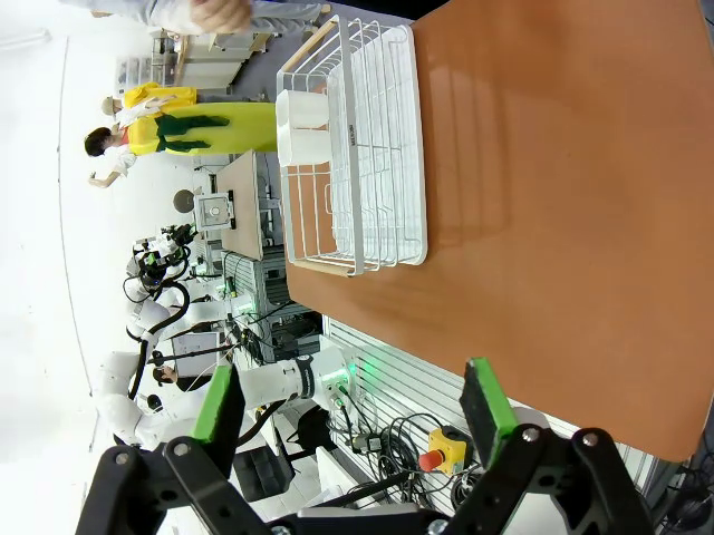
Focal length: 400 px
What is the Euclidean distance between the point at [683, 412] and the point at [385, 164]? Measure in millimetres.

625 millimetres

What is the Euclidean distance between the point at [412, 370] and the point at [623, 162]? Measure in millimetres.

677 millimetres

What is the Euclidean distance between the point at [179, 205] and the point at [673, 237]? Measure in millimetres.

3491 millimetres

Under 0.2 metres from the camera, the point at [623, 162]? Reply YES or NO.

NO

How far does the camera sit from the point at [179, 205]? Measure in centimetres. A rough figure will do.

322 centimetres

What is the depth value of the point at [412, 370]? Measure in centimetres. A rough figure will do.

91 centimetres

